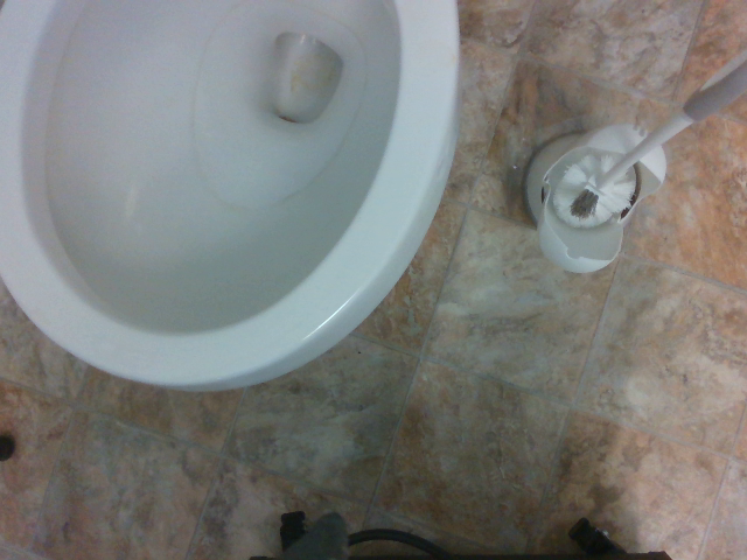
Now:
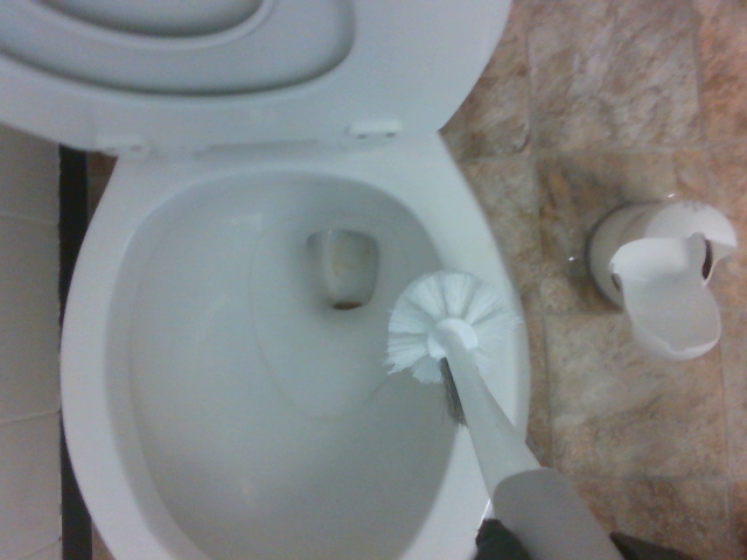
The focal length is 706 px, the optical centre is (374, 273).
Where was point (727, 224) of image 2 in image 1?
[664, 158]
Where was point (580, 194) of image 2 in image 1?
[545, 108]
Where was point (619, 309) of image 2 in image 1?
[535, 225]
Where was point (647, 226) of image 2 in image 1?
[591, 138]
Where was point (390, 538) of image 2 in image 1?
[253, 303]
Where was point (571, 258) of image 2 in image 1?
[513, 166]
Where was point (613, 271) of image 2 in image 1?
[545, 182]
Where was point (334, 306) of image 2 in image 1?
[278, 115]
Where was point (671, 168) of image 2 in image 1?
[634, 115]
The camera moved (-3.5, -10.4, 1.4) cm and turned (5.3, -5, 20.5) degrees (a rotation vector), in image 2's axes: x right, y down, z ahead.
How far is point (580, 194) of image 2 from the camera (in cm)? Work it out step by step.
In image 1: (545, 108)
Lens distortion: small
Without the rotation = (545, 108) rotated by (-5.3, 5, -20.5) degrees = (548, 112)
Parallax in y = 112 - 194 = -82 px
Pixels from centre = 112 - 273 = -161 px
Depth = (focal length * move down - pixels from centre * move ahead) / parallax = (706 * (-10.4) - (-161) * 1.4) / (-82) = (-7342.4 - (-225.4)) / (-82) = -7117 / (-82) = 86.8 cm
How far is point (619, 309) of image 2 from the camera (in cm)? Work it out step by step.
In image 1: (535, 225)
Lens distortion: small
Without the rotation = (535, 225) rotated by (-5.3, 5, -20.5) degrees = (583, 223)
Parallax in y = 223 - 309 = -86 px
Pixels from centre = 223 - 273 = -50 px
Depth = (focal length * move down - pixels from centre * move ahead) / parallax = (706 * (-10.4) - (-50) * 1.4) / (-86) = (-7342.4 - (-70)) / (-86) = -7272.4 / (-86) = 84.6 cm
